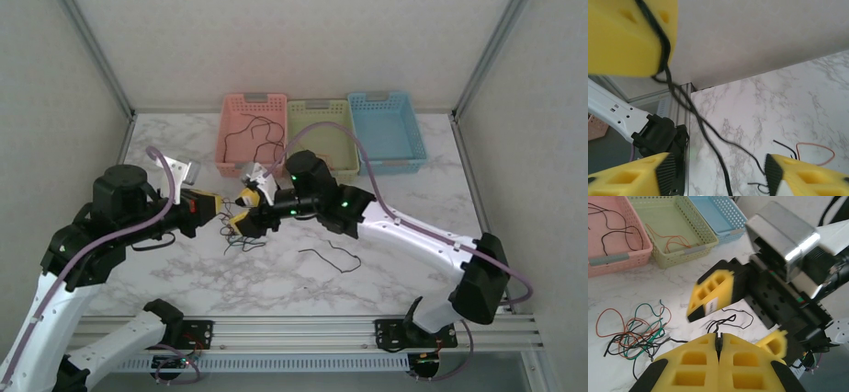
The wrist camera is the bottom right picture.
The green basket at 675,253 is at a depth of 443 millimeters.
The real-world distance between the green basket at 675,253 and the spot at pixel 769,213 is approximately 378 millimeters.
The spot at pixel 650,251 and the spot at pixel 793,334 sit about 400 millimeters from each other.
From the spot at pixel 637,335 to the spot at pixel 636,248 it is 265 millimeters.
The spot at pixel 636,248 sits 486 millimeters from the camera.
